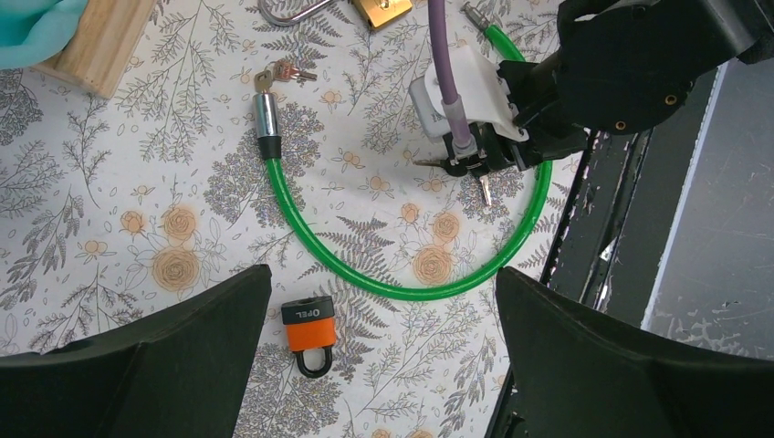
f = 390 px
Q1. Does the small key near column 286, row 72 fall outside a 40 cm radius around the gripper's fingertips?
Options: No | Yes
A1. No

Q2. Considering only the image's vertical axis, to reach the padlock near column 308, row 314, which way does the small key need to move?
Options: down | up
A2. down

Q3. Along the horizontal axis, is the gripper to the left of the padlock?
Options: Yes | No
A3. No

